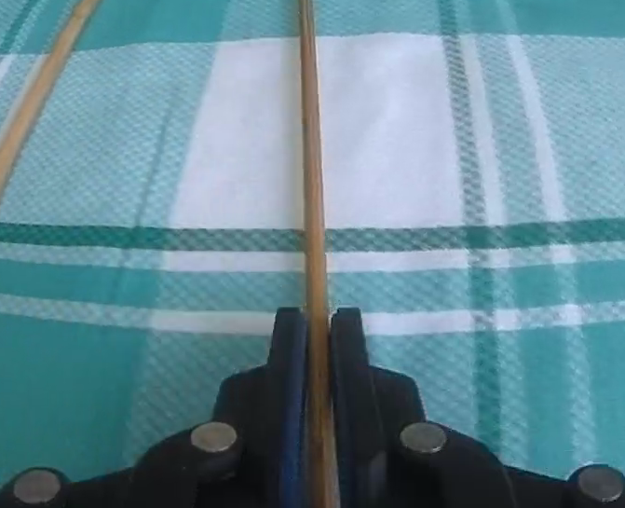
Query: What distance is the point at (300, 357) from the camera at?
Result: 10.6 cm
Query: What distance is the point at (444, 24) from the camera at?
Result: 17.8 cm
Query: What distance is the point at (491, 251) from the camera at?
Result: 13.6 cm
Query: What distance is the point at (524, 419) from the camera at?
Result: 11.5 cm
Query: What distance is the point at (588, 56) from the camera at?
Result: 16.6 cm
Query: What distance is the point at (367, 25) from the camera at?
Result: 17.9 cm
